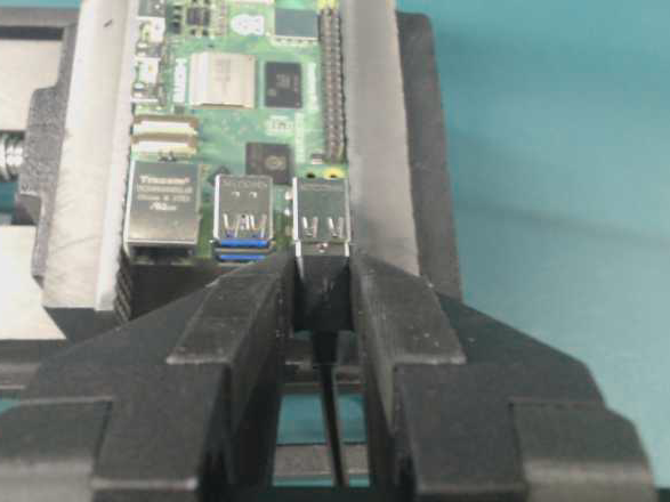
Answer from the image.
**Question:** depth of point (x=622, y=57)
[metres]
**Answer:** It's roughly 0.285 metres from the lens.

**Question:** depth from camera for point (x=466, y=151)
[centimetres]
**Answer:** Somewhere near 25.8 centimetres.

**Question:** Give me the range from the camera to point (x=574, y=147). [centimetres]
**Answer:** It's about 26.6 centimetres away.

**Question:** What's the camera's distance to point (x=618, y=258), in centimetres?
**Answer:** Somewhere near 25.1 centimetres.

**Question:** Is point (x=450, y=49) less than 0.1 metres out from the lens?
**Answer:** No.

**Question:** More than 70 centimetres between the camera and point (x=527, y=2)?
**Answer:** No.

